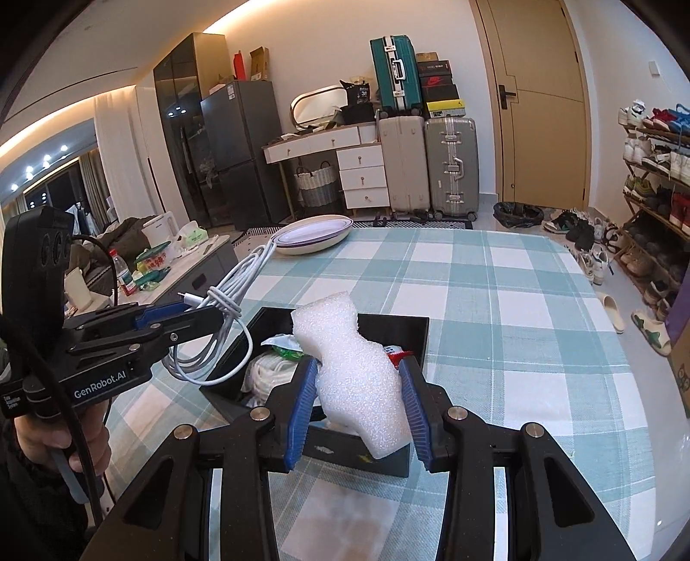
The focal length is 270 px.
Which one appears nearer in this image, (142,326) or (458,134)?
(142,326)

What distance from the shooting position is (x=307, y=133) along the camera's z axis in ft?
5.570

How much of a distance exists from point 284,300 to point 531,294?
385 millimetres

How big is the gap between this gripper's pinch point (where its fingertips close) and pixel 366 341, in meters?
0.016

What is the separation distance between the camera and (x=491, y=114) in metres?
1.519

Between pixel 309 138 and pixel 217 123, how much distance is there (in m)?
0.951

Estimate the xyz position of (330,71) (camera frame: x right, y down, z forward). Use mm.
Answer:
(-232, -1941, 1635)

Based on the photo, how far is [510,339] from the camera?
0.906ft

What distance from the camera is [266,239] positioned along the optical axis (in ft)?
6.676

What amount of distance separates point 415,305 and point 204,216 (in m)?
3.080

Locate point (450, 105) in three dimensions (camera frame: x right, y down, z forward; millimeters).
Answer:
(614, -1287, 1338)

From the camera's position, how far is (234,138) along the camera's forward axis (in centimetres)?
179.2

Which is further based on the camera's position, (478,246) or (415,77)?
(415,77)

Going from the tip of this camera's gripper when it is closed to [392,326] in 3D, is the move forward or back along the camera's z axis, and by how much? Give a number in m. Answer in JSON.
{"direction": "forward", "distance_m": 0.108}

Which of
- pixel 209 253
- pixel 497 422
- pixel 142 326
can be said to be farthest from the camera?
pixel 209 253

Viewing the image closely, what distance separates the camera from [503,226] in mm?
1000

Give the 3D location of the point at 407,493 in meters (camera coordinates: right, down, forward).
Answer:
(0.039, 0.153, 0.165)

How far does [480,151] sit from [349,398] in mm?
2299

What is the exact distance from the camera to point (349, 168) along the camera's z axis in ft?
5.838

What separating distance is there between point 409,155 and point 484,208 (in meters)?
0.765

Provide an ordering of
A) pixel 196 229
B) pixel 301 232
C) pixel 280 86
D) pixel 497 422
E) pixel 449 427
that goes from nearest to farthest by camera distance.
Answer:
pixel 449 427
pixel 497 422
pixel 301 232
pixel 196 229
pixel 280 86

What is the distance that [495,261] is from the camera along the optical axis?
0.418 metres

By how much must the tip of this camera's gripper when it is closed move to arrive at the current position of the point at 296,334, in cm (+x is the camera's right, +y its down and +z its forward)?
(-3.6, -1.7, 1.7)

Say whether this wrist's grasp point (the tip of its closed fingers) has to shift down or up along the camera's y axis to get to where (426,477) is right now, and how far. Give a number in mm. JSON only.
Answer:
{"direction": "down", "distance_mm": 108}

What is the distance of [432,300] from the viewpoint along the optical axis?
1.183 ft

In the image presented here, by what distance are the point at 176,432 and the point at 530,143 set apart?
96.45 inches

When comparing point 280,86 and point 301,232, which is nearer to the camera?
point 301,232
